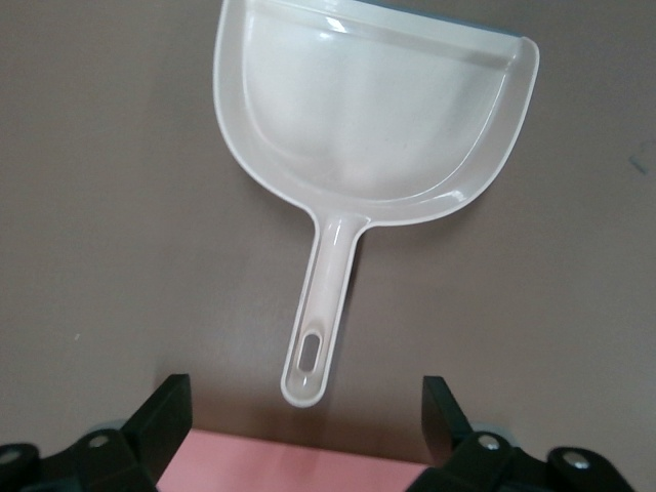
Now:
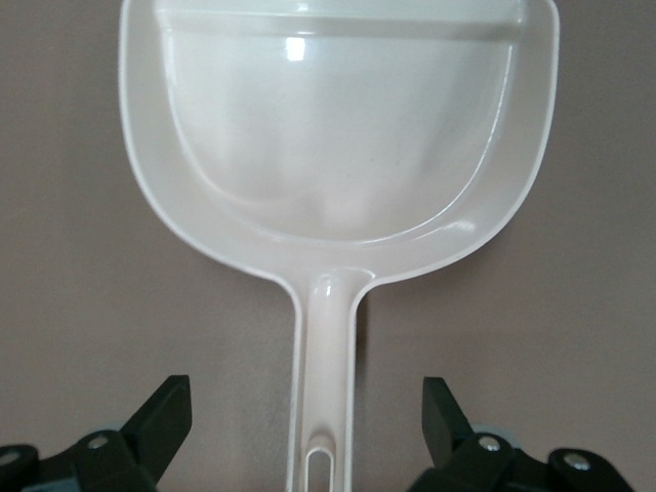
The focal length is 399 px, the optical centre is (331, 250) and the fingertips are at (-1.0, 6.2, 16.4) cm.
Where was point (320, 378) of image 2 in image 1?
[322, 286]
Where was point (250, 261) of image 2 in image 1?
[288, 194]
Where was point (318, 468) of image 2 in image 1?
[310, 346]
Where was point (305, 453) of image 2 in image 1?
[303, 334]
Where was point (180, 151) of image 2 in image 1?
[244, 105]
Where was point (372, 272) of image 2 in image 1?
[371, 218]
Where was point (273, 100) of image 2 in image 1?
[320, 80]
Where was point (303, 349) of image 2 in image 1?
[315, 263]
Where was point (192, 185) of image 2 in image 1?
[249, 132]
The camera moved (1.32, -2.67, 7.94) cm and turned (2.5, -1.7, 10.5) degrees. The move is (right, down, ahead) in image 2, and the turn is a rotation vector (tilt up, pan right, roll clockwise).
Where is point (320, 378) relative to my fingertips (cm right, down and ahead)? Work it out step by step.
Match in image 1: (322, 286)
Lens distortion: small
With the camera's turn undone = (322, 286) rotated by (-2.5, 1.7, -10.5) degrees = (342, 303)
Disparity in y = 303 - 378 = -75 px
Pixels from centre = 303 - 250 = 53 px
Depth = (focal length * move down - pixels from centre * move ahead) / disparity = (399 * (-2.67) - 53 * 7.94) / (-75) = (-1065.33 - 420.82) / (-75) = -1486.15 / (-75) = 19.8 cm
Right of the camera = (x - centre x) * depth / focal length = (320 - 331) * 19.8 / 399 = -0.5 cm
Down from the camera = (y - centre y) * depth / focal length = (378 - 250) * 19.8 / 399 = 6.4 cm
Offset = (right, down, depth) - fingertips = (-0.5, 6.4, 19.8) - (-1.0, 6.2, 16.4) = (0.5, 0.2, 3.4) cm
Would closing now pinch that exact spot? no
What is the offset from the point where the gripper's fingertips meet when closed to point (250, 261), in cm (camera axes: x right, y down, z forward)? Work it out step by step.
Match in image 1: (288, 194)
Lens distortion: small
With the camera's turn undone = (288, 194) rotated by (-2.5, 1.7, -10.5) degrees = (292, 219)
Disparity in x = 292 - 250 = 42 px
Pixels from centre = 292 - 331 = -39 px
Depth = (focal length * move right - pixels from centre * move ahead) / disparity = (399 * 1.32 - (-39) * 7.94) / 42 = (526.68 - (-309.66)) / 42 = 836.34 / 42 = 19.9 cm
Right of the camera = (x - centre x) * depth / focal length = (250 - 331) * 19.9 / 399 = -4.0 cm
Down from the camera = (y - centre y) * depth / focal length = (261 - 250) * 19.9 / 399 = 0.5 cm
Offset = (right, down, depth) - fingertips = (-4.0, 0.5, 19.9) - (-1.0, 6.2, 16.4) = (-3.0, -5.7, 3.5) cm
Would closing now pinch that exact spot? no
